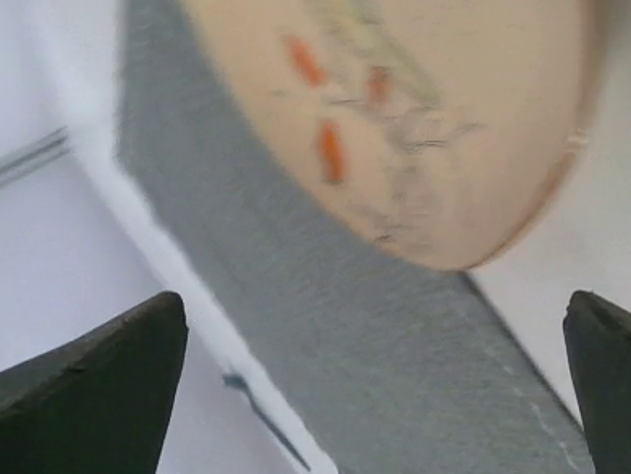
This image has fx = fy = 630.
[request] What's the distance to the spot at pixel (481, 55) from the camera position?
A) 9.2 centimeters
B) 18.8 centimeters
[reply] B)
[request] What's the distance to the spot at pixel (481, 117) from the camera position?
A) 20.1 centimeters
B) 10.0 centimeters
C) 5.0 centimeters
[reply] A)
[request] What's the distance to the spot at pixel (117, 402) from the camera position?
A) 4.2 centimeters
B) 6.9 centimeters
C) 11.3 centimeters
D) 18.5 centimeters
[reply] C)
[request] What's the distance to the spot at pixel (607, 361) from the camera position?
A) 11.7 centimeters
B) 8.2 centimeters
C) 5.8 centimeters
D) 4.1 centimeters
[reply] A)
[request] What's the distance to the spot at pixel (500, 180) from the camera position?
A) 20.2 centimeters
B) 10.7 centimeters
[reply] A)
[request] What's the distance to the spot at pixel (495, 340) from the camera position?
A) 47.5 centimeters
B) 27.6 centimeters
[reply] B)
